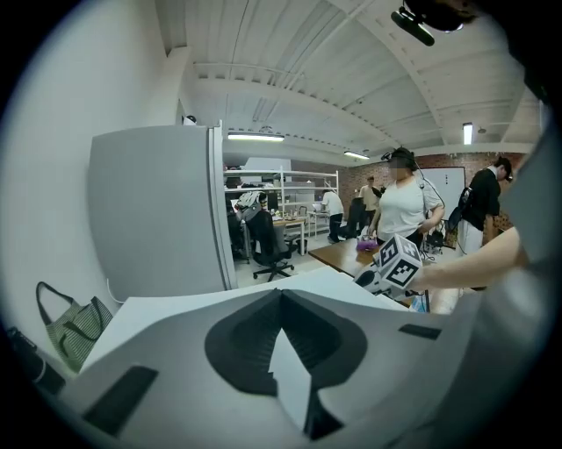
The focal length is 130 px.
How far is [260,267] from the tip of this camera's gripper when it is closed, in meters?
2.561

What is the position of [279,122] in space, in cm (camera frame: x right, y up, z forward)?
(-4.1, 249.9, 286.6)

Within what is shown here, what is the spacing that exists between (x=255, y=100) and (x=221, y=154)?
2.524m

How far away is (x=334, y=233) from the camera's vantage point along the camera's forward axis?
3.314 meters

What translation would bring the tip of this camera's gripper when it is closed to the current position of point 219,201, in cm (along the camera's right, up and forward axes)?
(-28.4, 14.5, 45.1)

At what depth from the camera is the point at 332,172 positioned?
16.361 feet

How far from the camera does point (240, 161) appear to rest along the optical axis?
13.114ft

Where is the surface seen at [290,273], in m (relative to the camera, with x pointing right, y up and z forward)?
(0.161, -0.943, 2.306)

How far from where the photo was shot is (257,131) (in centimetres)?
329.1

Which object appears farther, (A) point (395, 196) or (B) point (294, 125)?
(B) point (294, 125)

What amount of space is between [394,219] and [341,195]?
4647 millimetres

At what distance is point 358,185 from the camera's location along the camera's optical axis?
461.2 centimetres

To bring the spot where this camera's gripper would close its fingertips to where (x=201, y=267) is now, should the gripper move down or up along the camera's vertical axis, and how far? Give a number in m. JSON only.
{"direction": "down", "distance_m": 0.168}

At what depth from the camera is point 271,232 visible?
5.630 feet

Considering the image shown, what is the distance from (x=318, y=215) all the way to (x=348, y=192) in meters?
2.031

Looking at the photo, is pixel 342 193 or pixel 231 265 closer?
pixel 231 265

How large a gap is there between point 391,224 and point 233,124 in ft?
12.280

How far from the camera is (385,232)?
100.8cm

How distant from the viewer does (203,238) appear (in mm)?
550

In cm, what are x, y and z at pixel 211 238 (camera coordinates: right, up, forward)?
(-32.5, -8.1, 56.9)

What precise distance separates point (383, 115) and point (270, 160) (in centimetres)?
351.9

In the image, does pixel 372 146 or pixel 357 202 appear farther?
pixel 372 146

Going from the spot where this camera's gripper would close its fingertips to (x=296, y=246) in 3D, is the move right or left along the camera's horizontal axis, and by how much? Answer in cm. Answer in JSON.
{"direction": "right", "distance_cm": 22.9}

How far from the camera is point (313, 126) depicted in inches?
120.31

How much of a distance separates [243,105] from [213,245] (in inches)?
116.03

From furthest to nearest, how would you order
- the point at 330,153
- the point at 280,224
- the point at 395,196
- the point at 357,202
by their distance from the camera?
1. the point at 330,153
2. the point at 357,202
3. the point at 280,224
4. the point at 395,196

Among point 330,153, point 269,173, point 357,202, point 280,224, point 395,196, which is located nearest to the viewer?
point 395,196
